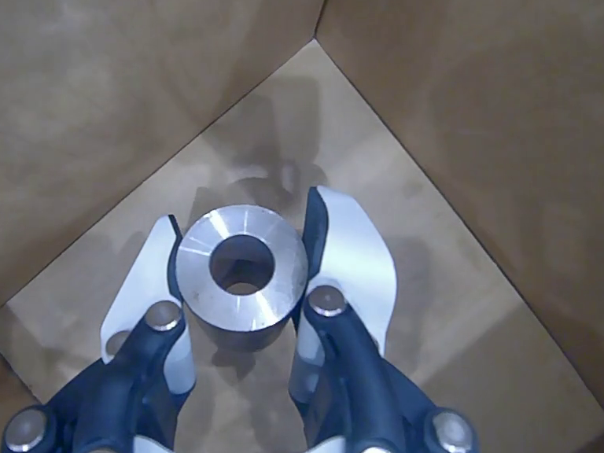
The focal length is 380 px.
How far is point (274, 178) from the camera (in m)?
0.189
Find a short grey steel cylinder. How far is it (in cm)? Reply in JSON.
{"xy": [241, 260], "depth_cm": 11.8}
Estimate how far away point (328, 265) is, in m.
0.096
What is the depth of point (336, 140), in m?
0.191
